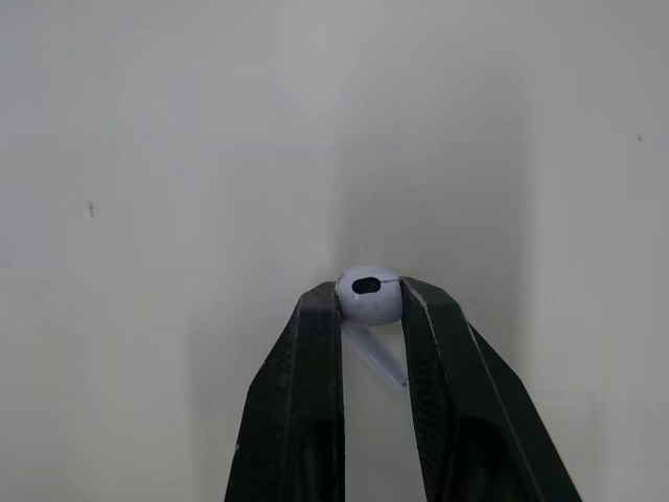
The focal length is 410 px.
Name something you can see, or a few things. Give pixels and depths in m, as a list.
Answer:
- white earbud [366,292]: 0.093 m

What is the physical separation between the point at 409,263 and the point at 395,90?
0.042 m

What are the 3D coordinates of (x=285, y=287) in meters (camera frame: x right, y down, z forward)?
(-0.013, 0.008, 0.102)

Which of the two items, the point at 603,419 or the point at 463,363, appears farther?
the point at 603,419

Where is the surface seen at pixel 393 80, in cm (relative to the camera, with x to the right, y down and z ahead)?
(1.3, -4.1, 9.6)

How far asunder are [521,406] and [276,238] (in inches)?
2.53

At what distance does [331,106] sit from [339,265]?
38mm

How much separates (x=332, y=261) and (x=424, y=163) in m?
0.033

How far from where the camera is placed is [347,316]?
0.093m

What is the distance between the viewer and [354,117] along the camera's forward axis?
0.320 ft

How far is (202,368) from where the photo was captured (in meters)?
0.105

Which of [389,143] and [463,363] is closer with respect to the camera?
[463,363]

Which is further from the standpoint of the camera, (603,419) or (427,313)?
(603,419)

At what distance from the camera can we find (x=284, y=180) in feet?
0.327

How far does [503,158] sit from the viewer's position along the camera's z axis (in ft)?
0.326

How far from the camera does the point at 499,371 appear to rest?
6.6 centimetres

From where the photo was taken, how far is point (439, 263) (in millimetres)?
102

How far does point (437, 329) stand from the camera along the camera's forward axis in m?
0.071
